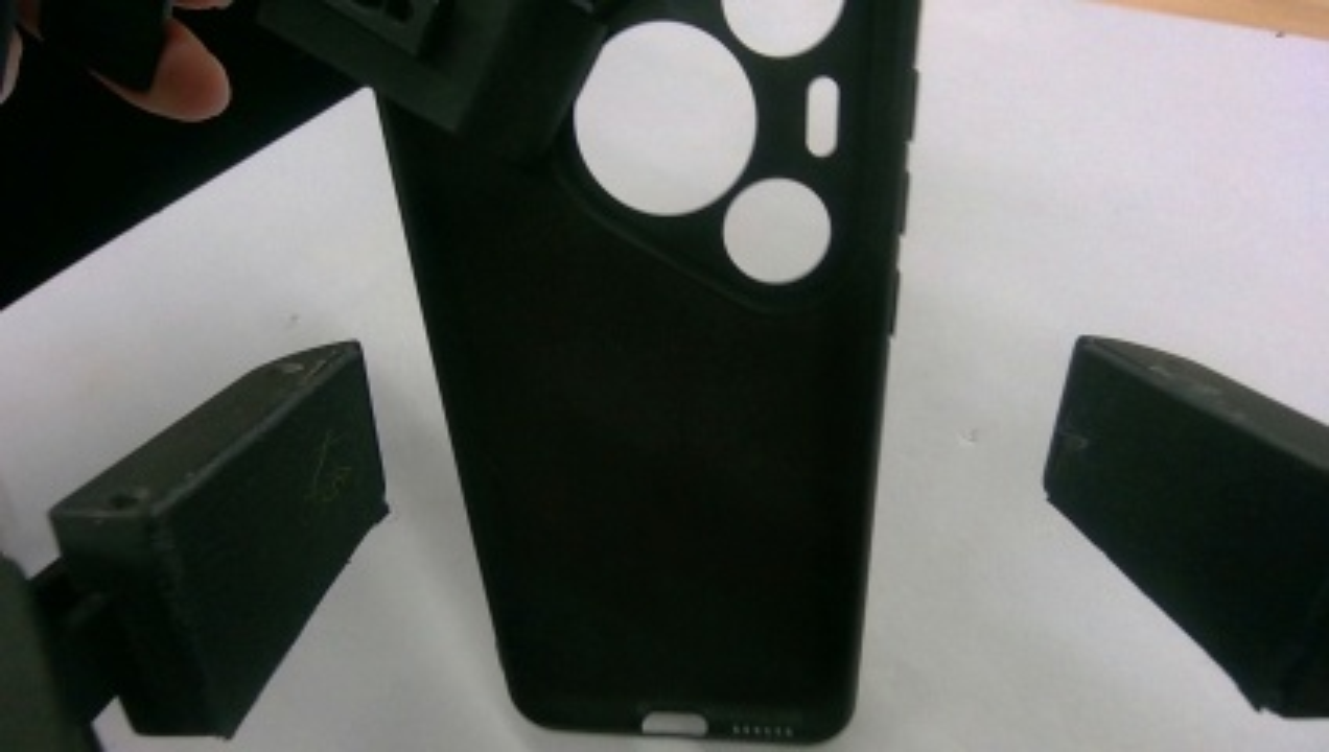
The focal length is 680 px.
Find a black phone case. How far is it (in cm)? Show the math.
Pixel: (662, 383)
Endpoints: (435, 352), (886, 372)
Apparent size = √((886 − 435)² + (372 − 352)²) = 451 px
Real size ≈ 7.7 cm
Distance = focal length × real size ÷ apparent size = 680 × 7.7 ÷ 451 = 11.6 cm
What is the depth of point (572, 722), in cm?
15.5
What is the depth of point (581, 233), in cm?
10.9
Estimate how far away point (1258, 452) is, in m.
0.065
